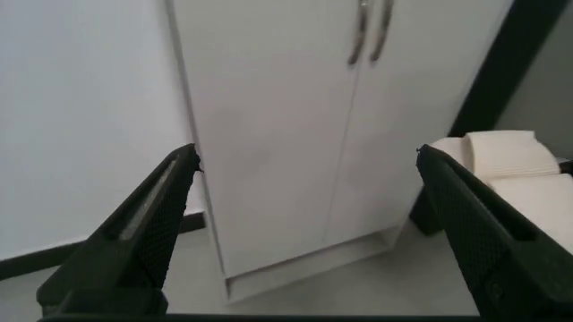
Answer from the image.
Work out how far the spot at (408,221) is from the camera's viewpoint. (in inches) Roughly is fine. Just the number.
36
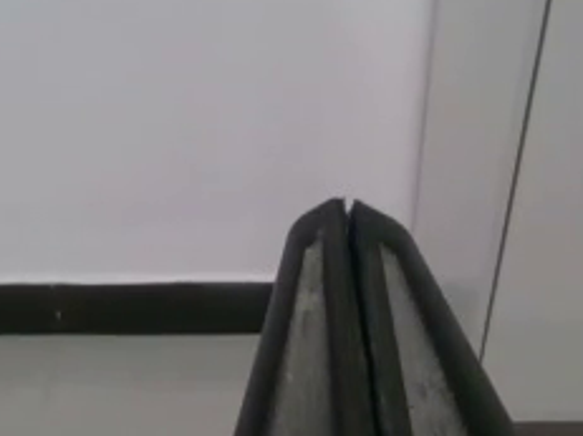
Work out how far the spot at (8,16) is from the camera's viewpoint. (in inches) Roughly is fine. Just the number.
27
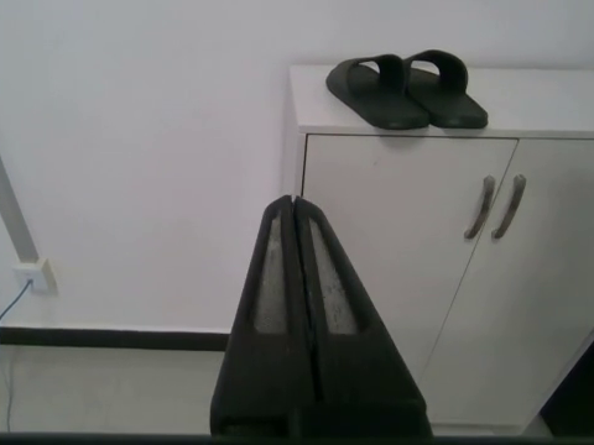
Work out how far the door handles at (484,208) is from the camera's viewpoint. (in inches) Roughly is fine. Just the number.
19
